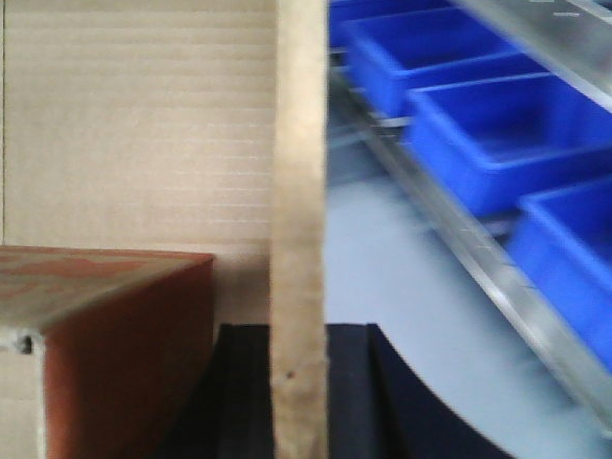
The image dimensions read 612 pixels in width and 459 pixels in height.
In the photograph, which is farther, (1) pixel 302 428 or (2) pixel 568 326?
(2) pixel 568 326

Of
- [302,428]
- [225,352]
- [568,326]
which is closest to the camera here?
[302,428]

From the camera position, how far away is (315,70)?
78 mm

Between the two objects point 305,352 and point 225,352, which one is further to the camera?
point 225,352

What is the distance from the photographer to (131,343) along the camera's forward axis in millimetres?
121

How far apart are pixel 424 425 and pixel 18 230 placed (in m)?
0.21

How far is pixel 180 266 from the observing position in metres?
0.14

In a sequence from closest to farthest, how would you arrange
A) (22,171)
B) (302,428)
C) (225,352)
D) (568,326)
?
(302,428)
(225,352)
(22,171)
(568,326)

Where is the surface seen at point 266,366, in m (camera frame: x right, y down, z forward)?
(-0.007, 0.025, 0.094)

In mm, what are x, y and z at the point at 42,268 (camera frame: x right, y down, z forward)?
(-72, 11, 142)

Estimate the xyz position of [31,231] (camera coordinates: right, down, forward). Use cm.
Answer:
(-11.9, 0.1, 22.5)

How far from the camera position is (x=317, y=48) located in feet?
0.26

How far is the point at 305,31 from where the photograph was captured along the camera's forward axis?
0.08m

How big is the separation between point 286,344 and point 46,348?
0.183 ft

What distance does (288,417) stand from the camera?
2.71 inches

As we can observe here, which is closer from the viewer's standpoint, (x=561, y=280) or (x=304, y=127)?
(x=304, y=127)

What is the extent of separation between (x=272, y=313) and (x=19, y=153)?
23.2 cm

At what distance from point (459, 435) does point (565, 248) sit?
1.08 m

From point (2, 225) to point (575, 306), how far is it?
1.09 m

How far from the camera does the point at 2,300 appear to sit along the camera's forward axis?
0.381ft

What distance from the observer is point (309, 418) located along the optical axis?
0.225 ft

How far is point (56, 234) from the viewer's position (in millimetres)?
219
